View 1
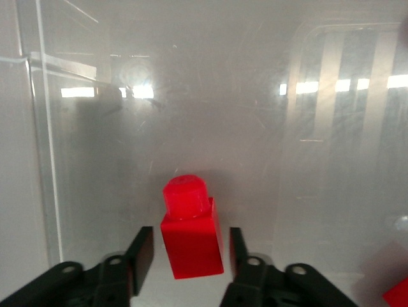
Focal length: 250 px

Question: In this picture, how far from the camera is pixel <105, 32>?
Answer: 14.9 centimetres

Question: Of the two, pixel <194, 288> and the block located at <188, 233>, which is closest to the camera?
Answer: The block located at <188, 233>

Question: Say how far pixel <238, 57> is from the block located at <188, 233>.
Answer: 10.6 centimetres

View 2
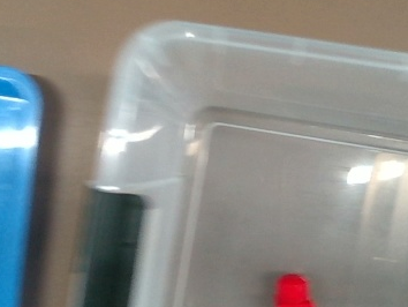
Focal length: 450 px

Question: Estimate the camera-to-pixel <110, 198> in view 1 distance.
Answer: 17.4 centimetres

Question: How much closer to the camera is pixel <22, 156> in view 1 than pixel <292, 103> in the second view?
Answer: 18.6 centimetres

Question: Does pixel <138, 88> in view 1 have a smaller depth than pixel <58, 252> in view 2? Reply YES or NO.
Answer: YES

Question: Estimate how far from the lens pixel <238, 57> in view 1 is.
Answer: 14.8 centimetres

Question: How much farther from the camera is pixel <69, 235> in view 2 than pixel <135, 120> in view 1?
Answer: 26.8 centimetres

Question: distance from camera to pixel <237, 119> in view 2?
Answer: 41.7 centimetres

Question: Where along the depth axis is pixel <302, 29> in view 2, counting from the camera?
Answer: 41.9 centimetres

